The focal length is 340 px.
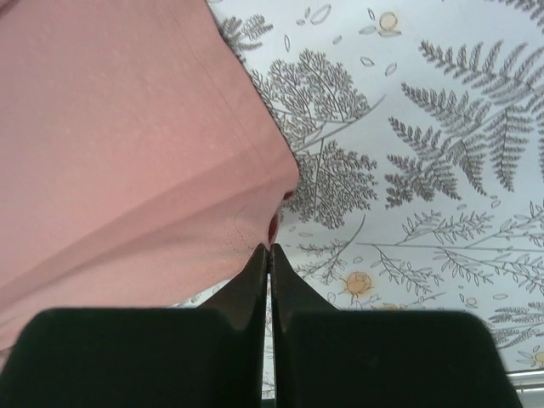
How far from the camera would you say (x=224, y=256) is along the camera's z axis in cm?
24.5

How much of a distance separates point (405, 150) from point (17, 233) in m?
0.32

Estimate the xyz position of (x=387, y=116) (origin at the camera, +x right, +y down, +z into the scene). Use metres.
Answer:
(0.061, -0.049, 0.176)

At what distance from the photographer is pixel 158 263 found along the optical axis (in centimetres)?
26.4

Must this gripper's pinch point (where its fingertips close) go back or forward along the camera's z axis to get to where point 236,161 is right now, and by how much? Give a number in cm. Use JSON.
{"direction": "forward", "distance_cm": 5.9}

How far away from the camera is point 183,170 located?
0.722 feet

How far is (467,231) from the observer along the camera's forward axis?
196 mm

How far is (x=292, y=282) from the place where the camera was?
0.319 ft

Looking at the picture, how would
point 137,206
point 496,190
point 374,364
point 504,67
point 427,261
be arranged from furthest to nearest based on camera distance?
point 137,206 → point 427,261 → point 496,190 → point 504,67 → point 374,364

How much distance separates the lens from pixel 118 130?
0.719 feet

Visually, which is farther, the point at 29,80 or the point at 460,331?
the point at 29,80

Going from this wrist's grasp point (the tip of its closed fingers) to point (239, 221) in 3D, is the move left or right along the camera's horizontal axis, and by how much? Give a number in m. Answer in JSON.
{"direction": "left", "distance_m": 0.021}

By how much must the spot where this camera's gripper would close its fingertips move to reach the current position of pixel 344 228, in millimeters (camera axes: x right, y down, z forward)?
(48, -6, 66)

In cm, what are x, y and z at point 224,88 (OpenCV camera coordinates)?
(-2.7, -6.8, 19.0)

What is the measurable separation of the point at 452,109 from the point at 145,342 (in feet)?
0.59

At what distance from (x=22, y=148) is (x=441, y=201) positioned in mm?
294

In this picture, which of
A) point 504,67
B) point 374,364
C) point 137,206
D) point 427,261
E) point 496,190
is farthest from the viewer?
point 137,206

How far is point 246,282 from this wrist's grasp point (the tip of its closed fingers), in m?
0.05

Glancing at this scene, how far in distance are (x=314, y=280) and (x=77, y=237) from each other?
0.20 meters

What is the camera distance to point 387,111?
175mm

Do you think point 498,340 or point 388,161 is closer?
point 388,161

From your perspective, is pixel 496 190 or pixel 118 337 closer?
pixel 118 337

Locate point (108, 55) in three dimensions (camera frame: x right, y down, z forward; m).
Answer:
(-0.098, -0.091, 0.198)

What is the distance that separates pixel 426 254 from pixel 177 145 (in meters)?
0.17

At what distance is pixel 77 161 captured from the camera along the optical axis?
241 mm

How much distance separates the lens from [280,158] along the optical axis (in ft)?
0.66

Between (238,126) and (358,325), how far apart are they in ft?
0.58
